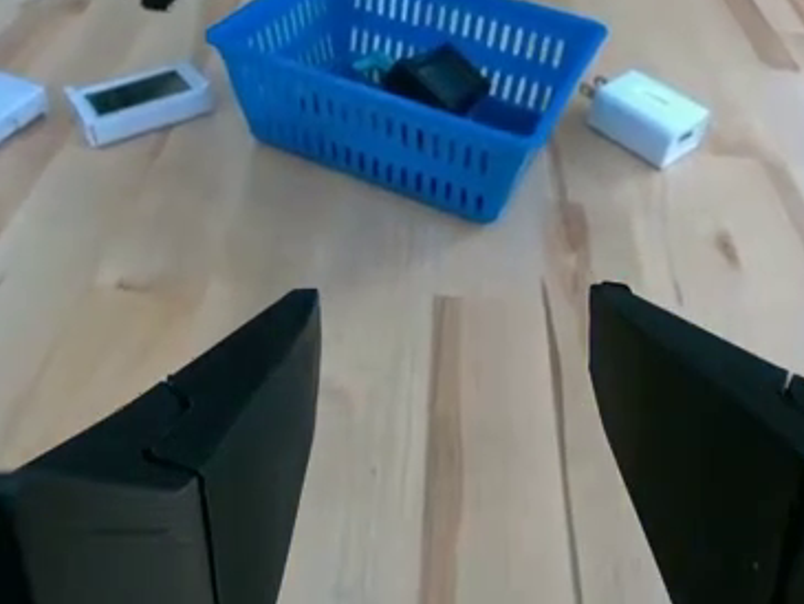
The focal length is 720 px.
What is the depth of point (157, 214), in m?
0.306
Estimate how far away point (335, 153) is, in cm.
32.8
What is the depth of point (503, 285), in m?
0.289
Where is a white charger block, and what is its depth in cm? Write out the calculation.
Location: (648, 117)
Edge pixels: (599, 87), (697, 147)
Apparent size = sqrt((697 - 599)^2 + (147 - 87)^2) = 115 px
Actual size ≈ 5.7 cm
Distance from the camera = focal length * actual size / apparent size = 720 * 5.7 / 115 = 35.7 cm
